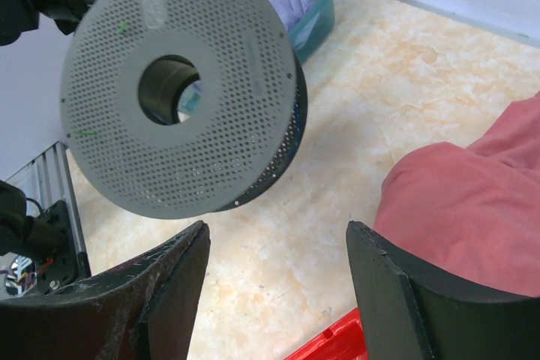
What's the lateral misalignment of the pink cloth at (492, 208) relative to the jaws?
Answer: Right: 19.1 cm.
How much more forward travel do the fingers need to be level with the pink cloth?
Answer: 9.1 cm.
